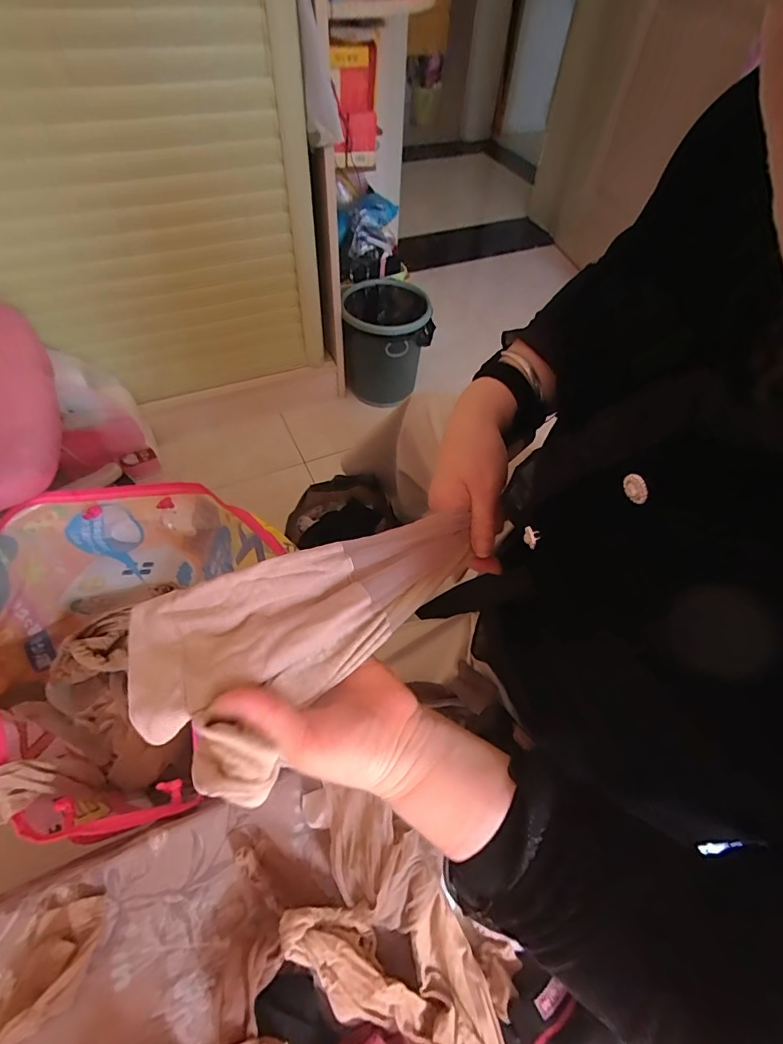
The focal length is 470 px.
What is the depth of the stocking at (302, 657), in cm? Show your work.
Edge pixels: (444, 515), (200, 794)
Actual size ≈ 22.7 cm
Size in pixels = √((444 - 200)² + (794 - 515)²) = 371 px
Depth = focal length · actual size / size in pixels = 470 · 22.7 / 371 = 28.8 cm
